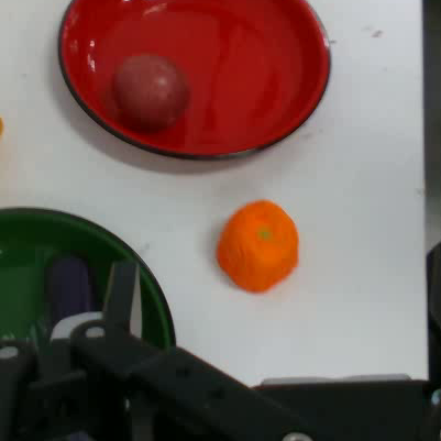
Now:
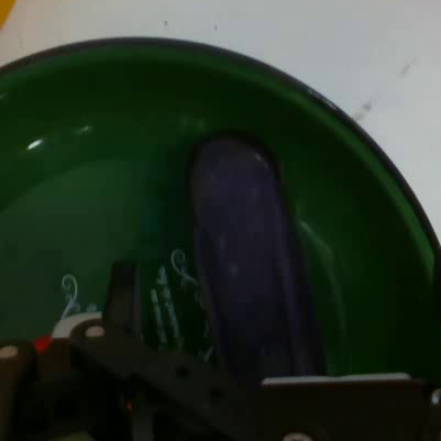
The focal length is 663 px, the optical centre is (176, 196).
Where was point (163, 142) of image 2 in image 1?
[38, 261]
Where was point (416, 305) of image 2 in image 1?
[155, 336]
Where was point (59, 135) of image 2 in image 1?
out of view
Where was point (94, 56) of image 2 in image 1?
[4, 216]
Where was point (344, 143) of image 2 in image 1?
[124, 258]
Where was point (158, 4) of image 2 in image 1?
[43, 195]
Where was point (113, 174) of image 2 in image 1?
[10, 277]
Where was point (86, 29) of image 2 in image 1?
[3, 206]
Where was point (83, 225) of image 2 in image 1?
out of view
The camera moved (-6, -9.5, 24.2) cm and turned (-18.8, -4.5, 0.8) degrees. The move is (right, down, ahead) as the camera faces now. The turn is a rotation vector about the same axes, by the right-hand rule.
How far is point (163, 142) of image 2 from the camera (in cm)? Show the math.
Same point in image 1: (38, 261)
Lens distortion: small
With the camera's turn undone = (38, 261) rotated by (18.8, 4.5, -0.8) degrees = (89, 43)
Disparity in y = 43 − 142 = -99 px
Pixels from centre = 43 − 196 = -153 px
Depth = (focal length × move down − pixels from centre × move ahead) ÷ disparity = (663 × (-9.5) − (-153) × 24.2) ÷ (-99) = (-6298.5 − (-3702.6)) ÷ (-99) = -2595.9 ÷ (-99) = 26.2 cm
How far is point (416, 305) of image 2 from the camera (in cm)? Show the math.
Same point in image 1: (155, 336)
Lens distortion: small
With the camera's turn undone = (155, 336) rotated by (18.8, 4.5, -0.8) degrees = (208, 116)
Disparity in x = 208 − 416 = -208 px
Pixels from centre = 208 − 176 = 32 px
Depth = (focal length × move right − pixels from centre × move ahead) ÷ disparity = (663 × (-6) − 32 × 24.2) ÷ (-208) = (-3978 − 774.4) ÷ (-208) = -4752.4 ÷ (-208) = 22.8 cm
